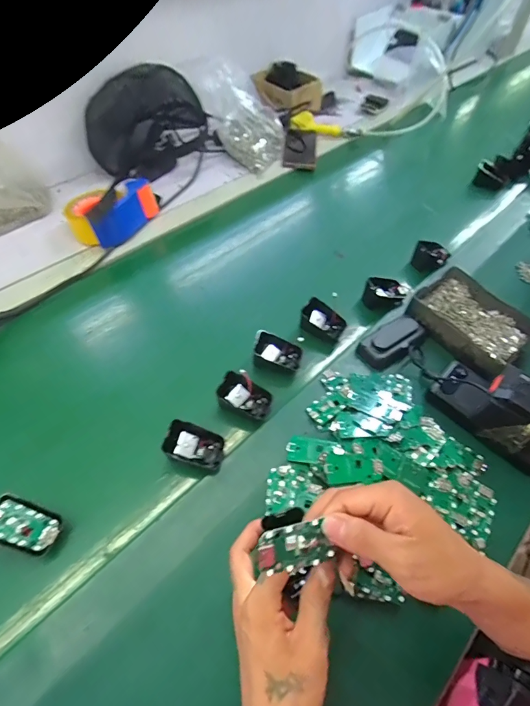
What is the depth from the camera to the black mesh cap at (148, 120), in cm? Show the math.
Edges: (84, 122), (206, 122)
True span across the line of sight ~ 25.4 cm
Span in pixels = 206 - 84 = 122 px
Focal length ~ 380 px
Depth = focal length * true span / span in pixels = 380 * 25.4 / 122 = 79.1 cm
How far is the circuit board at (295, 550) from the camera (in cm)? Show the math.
Edges: (256, 566), (335, 547)
True span across the line of sight ~ 5.8 cm
Span in pixels = sqrt((335 - 256)**2 + (566 - 547)**2) = 81 px
Depth = focal length * true span / span in pixels = 380 * 5.8 / 81 = 27.2 cm
